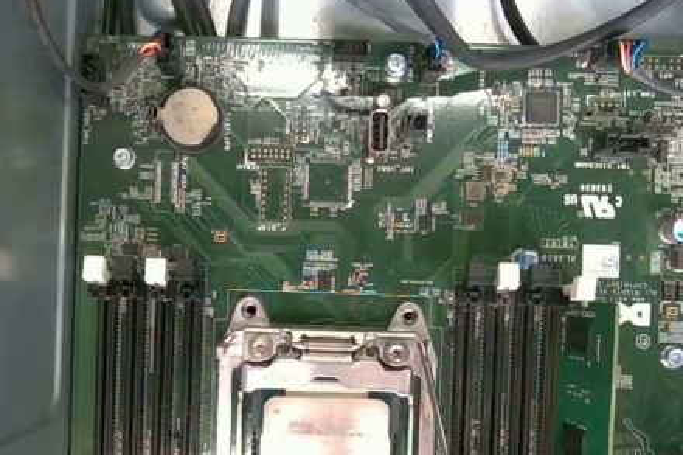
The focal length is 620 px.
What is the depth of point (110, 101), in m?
0.22
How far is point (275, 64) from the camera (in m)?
0.22
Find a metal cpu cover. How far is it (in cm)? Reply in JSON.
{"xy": [326, 409], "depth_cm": 20.8}
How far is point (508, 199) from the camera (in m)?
0.21
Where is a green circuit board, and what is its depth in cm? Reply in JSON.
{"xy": [561, 171], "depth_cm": 21.4}
